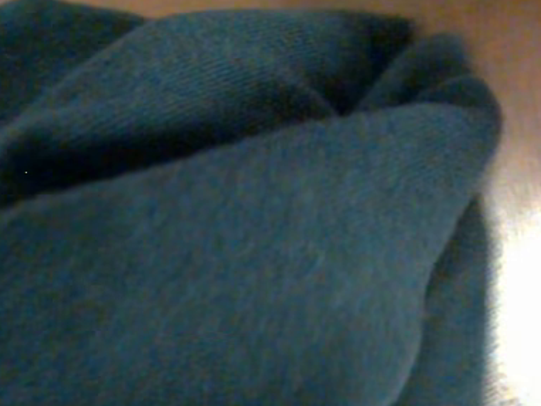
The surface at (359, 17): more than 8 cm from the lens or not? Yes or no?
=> Yes
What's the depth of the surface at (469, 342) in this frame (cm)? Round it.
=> Roughly 19 cm.
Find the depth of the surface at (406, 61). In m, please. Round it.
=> I'd estimate 0.16 m.
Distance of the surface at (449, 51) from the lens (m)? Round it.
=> About 0.17 m.
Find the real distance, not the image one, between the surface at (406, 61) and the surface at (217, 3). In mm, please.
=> About 69 mm, straight-line.
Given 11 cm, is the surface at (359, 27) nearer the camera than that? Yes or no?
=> No
